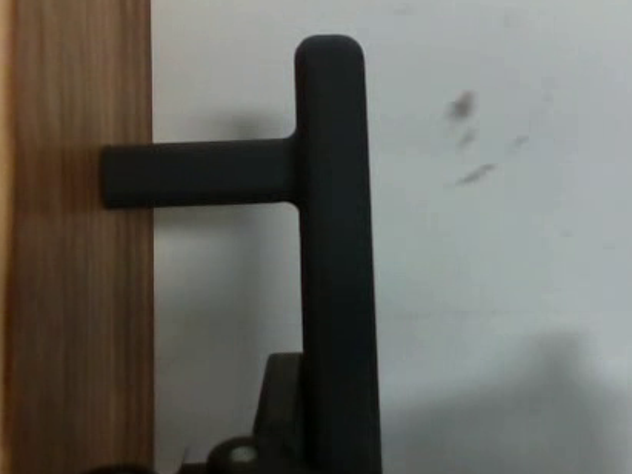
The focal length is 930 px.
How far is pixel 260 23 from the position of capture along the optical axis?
26.4 cm

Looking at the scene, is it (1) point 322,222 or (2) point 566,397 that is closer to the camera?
(1) point 322,222

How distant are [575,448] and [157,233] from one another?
0.126m

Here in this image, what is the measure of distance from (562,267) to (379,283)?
0.164ft

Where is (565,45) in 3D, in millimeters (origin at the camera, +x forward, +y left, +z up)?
(260, -70, 54)

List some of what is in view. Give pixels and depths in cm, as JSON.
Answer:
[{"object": "handle", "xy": [329, 247], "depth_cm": 16.6}]

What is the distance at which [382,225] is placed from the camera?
0.253 m

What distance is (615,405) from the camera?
0.798ft

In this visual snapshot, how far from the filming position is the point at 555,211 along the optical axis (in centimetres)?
25.2

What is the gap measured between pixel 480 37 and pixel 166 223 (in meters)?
0.102

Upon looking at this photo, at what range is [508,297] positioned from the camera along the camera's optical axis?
0.249m

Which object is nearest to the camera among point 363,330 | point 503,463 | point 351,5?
point 363,330

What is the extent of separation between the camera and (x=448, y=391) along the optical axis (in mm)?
245

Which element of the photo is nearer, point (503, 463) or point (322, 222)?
point (322, 222)

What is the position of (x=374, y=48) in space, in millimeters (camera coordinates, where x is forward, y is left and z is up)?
(262, -16, 53)

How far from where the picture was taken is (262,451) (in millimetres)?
133

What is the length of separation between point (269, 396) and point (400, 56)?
13.3 centimetres

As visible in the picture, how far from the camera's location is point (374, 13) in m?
0.263
